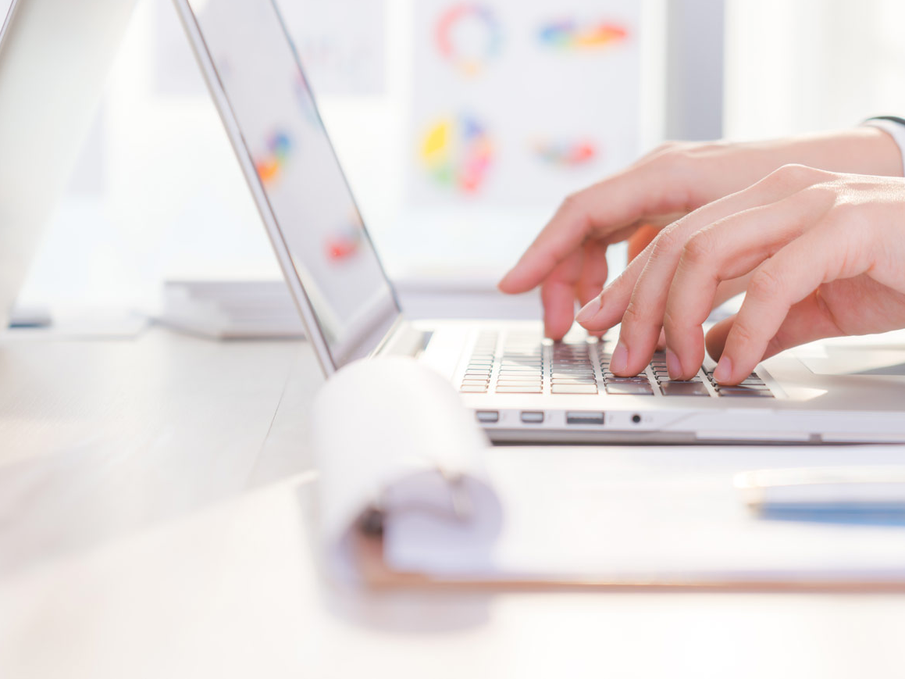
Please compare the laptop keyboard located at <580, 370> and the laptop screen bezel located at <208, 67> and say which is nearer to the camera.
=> the laptop screen bezel
